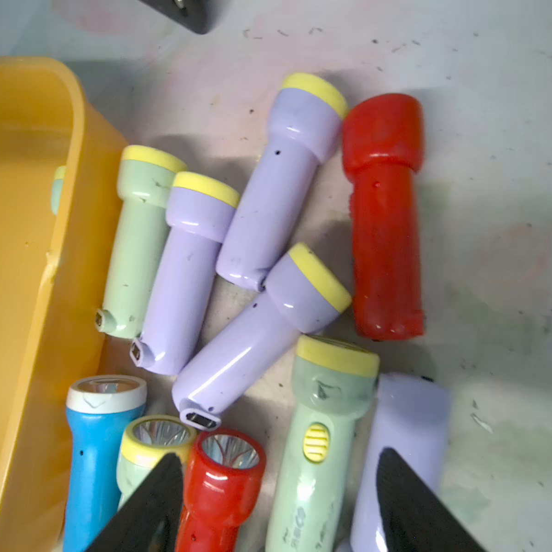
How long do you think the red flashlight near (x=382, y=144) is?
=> approximately 0.123 m
